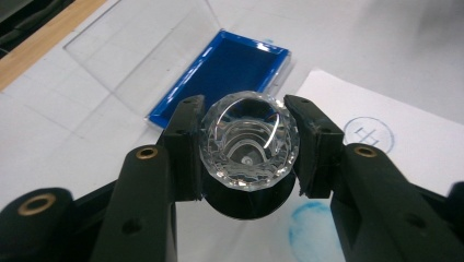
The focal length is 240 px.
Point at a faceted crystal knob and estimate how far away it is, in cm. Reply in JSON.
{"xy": [248, 131], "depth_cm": 9.9}
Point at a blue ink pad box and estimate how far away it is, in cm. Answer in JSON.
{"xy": [241, 63], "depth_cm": 24.2}
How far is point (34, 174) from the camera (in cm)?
22.7
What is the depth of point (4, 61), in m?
0.35
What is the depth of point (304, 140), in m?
0.09
